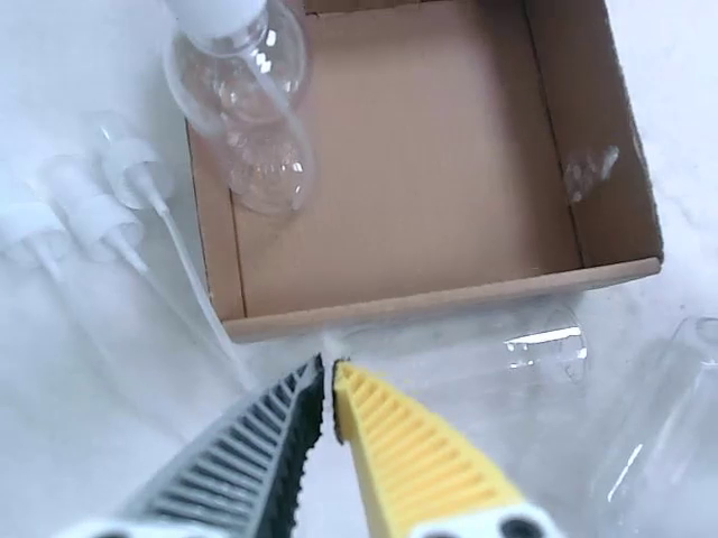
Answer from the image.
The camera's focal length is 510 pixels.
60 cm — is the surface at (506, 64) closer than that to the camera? Yes
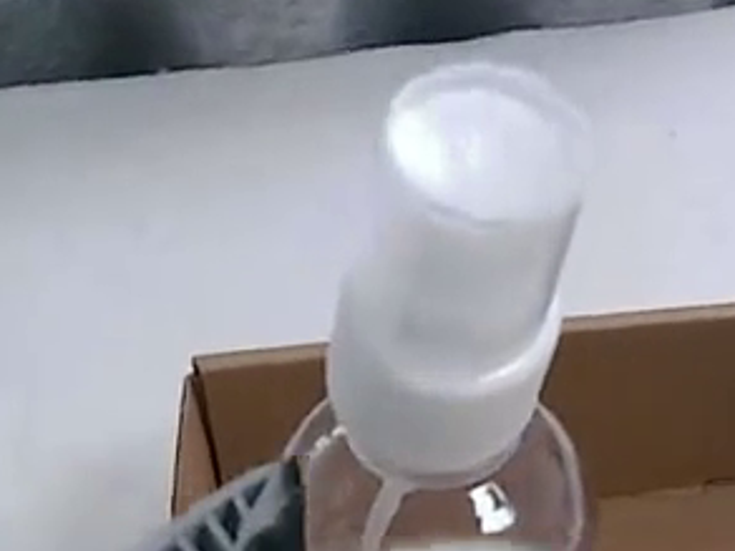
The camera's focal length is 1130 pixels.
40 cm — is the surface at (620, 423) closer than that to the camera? Yes
